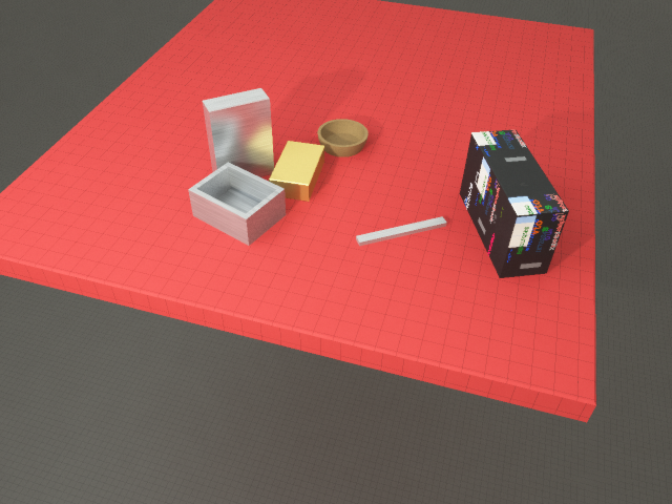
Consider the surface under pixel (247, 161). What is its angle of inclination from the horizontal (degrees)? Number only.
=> 90
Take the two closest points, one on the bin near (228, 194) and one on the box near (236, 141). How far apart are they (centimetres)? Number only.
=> 0.5
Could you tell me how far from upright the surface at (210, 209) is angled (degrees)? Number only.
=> 0
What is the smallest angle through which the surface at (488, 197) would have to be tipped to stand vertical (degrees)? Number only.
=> 0
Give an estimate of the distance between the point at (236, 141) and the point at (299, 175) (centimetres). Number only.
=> 7.8
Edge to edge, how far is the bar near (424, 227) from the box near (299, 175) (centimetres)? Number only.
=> 8.0
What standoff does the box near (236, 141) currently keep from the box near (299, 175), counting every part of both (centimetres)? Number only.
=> 0.7
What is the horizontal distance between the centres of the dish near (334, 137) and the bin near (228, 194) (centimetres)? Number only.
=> 17.8
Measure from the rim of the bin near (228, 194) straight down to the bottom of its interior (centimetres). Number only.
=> 3.0
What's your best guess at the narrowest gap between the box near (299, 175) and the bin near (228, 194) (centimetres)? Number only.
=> 1.5
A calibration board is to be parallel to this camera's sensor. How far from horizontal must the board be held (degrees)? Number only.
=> 46
